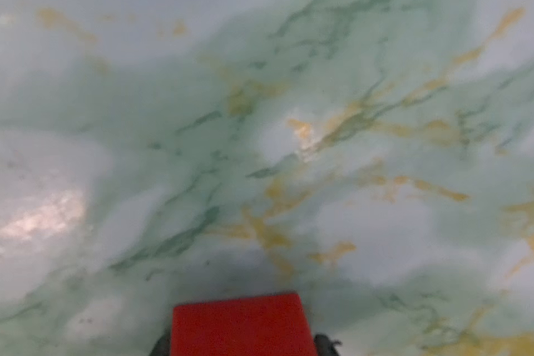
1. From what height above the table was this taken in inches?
Roughly 2.7 inches
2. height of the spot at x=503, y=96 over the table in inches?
Roughly 0.0 inches
